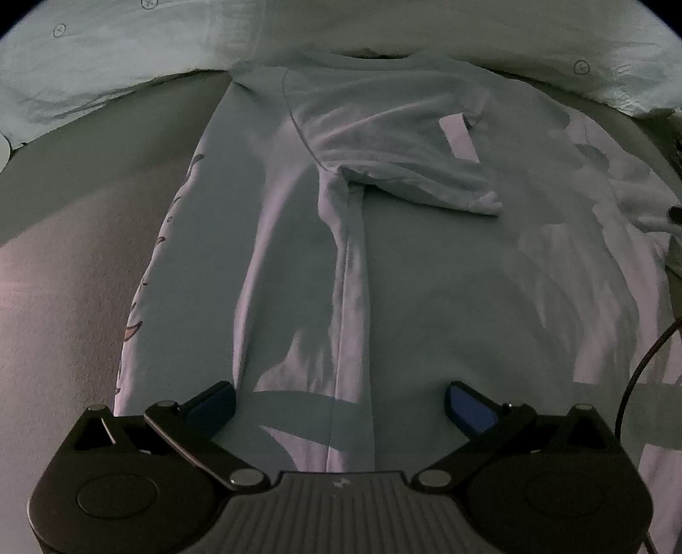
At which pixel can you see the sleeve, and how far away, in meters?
(405,170), 0.202 meters

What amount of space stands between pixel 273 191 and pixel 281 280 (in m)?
0.071

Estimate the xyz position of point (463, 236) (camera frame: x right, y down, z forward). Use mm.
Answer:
(79, -43, 193)

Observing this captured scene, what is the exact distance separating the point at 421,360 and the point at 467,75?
0.358m

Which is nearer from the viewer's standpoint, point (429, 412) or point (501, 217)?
point (429, 412)

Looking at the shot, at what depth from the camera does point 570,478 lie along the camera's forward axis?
47 mm

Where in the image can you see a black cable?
(639,370)

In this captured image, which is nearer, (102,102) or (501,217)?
(501,217)

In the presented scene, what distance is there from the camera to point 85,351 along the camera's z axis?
164 millimetres

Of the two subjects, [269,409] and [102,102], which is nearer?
[269,409]

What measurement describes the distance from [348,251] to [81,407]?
20.1 cm

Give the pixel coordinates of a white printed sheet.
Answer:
(213, 38)

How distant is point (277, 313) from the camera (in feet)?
0.552

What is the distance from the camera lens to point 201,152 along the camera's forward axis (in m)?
0.226

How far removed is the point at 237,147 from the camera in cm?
23.1

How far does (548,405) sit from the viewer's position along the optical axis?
14.4 cm

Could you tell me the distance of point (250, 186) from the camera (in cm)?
21.1

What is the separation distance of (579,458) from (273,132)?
288mm

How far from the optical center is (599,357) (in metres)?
0.155

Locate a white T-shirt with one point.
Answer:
(426, 277)

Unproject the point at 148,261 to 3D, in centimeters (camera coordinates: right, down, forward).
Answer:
(-13.4, -2.9, 19.2)
